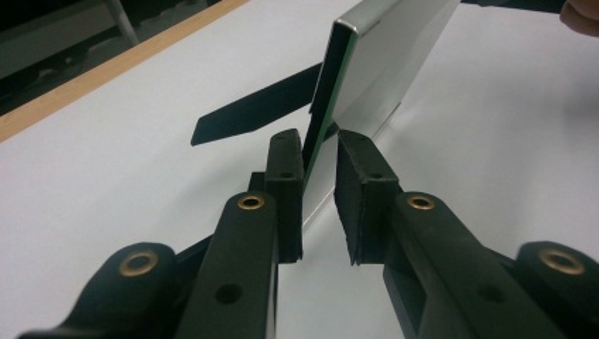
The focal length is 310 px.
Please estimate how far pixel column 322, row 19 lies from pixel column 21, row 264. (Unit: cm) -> Roughly 43.7 cm.
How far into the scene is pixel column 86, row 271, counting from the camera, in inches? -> Roughly 7.7 in.
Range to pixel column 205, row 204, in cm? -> Roughly 22.8 cm.
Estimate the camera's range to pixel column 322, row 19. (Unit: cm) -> Roughly 45.1 cm.
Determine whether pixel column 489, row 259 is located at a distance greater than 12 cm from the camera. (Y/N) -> N.
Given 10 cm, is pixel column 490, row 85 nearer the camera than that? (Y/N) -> N.
